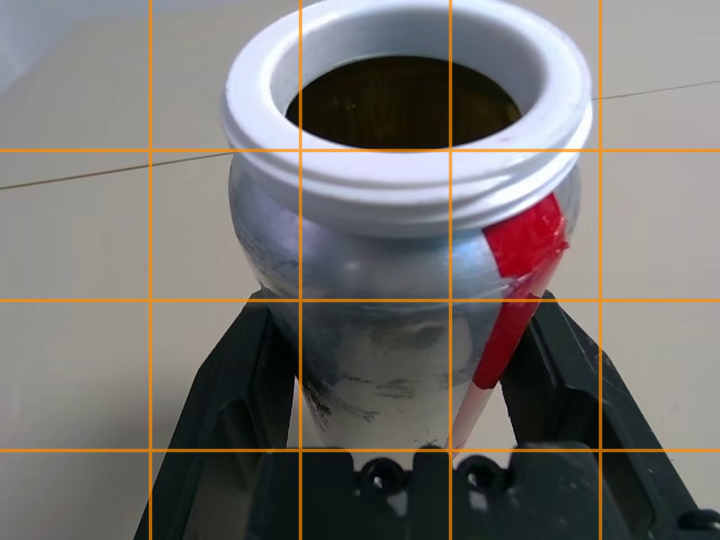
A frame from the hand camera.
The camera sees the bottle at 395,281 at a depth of 6.0 centimeters.
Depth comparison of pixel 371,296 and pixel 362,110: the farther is pixel 362,110.
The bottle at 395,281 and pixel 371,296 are 0.4 centimeters apart.
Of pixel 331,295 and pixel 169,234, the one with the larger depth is pixel 169,234.
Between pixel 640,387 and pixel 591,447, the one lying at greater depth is pixel 640,387.
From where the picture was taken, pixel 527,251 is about 6.2 centimeters away.
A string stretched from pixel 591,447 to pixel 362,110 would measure 7.3 centimeters.
